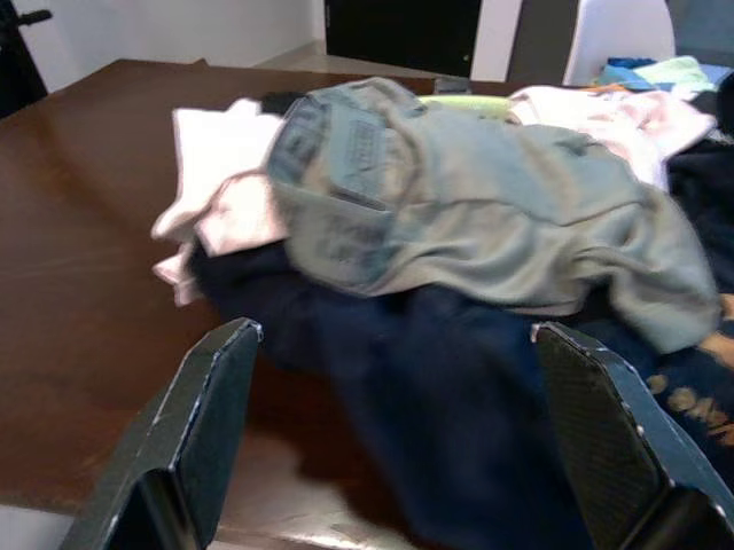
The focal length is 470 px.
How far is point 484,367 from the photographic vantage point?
0.576 feet

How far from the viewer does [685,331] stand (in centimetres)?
17.7

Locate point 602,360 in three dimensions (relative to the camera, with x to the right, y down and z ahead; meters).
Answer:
(0.043, 0.016, 0.086)

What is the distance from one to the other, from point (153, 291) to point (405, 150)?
9.09 inches

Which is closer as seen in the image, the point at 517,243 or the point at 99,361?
the point at 517,243

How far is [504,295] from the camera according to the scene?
0.631 feet

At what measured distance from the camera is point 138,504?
0.06 m

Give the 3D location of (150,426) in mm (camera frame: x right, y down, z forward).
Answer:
(-33, 23, 71)

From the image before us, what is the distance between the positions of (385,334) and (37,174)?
0.50 metres

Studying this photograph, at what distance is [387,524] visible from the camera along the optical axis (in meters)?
0.23

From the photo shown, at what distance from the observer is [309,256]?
20.2cm

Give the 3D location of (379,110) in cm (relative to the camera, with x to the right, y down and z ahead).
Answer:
(0.6, -9.9, 28.4)

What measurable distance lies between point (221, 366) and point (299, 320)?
12.5cm

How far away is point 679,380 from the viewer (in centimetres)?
17.2

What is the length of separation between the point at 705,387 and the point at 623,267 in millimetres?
52

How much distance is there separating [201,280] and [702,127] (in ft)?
1.12

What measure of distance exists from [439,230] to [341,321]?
0.06m

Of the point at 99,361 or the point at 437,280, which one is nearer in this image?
the point at 437,280

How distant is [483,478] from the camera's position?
7.00 inches

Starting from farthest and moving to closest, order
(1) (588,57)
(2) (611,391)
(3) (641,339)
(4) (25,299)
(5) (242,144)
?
(1) (588,57) → (4) (25,299) → (5) (242,144) → (3) (641,339) → (2) (611,391)

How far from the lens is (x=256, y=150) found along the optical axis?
0.821ft

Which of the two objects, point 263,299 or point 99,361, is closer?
point 263,299

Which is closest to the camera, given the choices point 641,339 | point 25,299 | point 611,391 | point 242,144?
point 611,391
